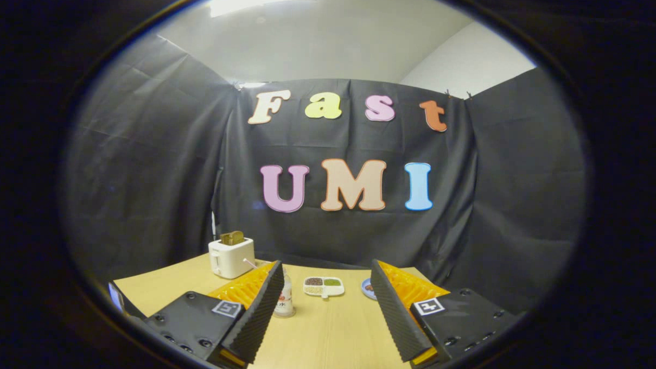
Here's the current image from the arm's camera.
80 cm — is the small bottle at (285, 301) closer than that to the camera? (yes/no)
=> yes
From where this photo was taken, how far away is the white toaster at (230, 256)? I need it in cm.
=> The z-distance from the camera to the white toaster at (230, 256) is 54.7 cm.
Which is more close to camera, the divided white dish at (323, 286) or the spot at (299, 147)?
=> Weighing the divided white dish at (323, 286) against the spot at (299, 147) for camera distance, the nearer is the divided white dish at (323, 286).
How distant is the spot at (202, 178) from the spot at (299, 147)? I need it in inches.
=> The actual distance between the spot at (299, 147) and the spot at (202, 178) is close to 26.9 in.
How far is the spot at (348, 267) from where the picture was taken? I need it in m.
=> From where the picture was taken, the spot at (348, 267) is about 0.868 m away.
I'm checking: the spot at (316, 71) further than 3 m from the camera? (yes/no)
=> no
